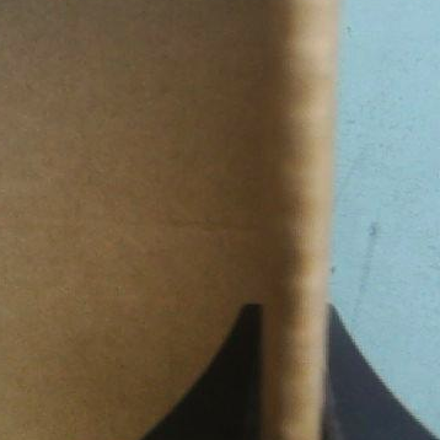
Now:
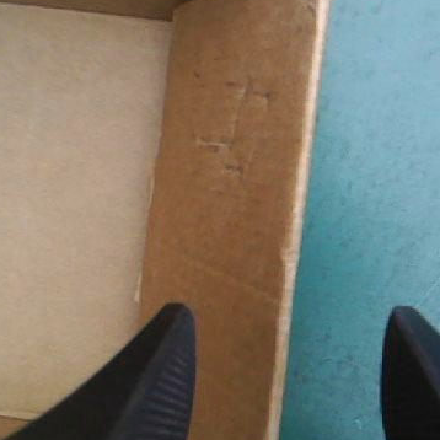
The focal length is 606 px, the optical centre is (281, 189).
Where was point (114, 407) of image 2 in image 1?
on the gripper
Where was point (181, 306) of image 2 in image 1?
on the gripper
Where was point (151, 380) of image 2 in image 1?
on the gripper
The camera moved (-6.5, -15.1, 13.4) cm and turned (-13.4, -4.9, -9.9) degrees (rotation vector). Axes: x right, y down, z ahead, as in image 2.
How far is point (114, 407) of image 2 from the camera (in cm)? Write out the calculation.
Match in image 1: it moves with the camera, so can't triangulate
Depth by eye ≈ 8.1 cm
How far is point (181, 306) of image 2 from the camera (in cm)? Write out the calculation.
Match in image 1: it moves with the camera, so can't triangulate
Depth by eye ≈ 11.6 cm
